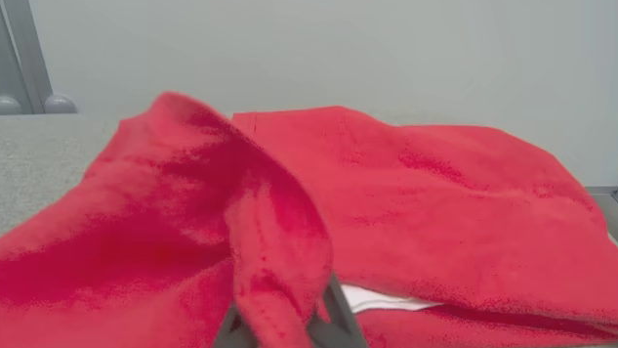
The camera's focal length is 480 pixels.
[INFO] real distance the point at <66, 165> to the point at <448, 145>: 24 centimetres
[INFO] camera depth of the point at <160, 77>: 66 centimetres
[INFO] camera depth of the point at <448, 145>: 31 centimetres
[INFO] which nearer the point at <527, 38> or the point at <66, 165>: the point at <66, 165>
